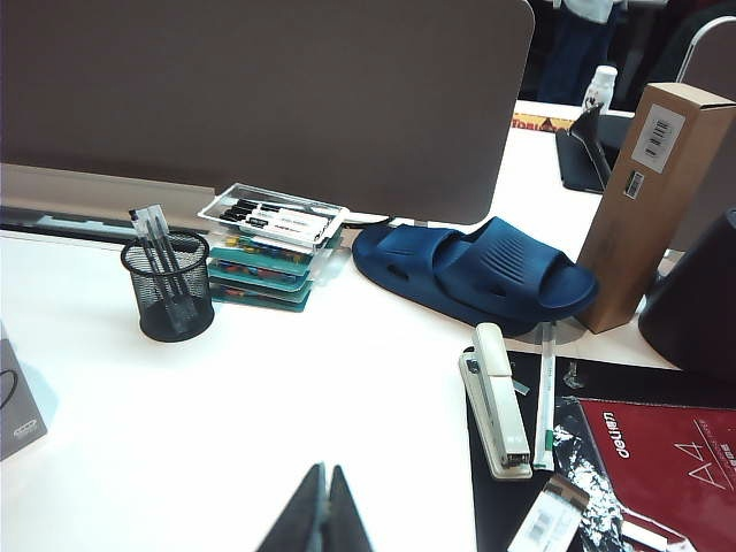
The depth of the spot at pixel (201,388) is 0.554 m.
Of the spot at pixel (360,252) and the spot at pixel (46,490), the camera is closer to the spot at pixel (46,490).
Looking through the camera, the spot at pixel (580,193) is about 1.016 m away.
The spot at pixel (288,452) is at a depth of 0.499 m.
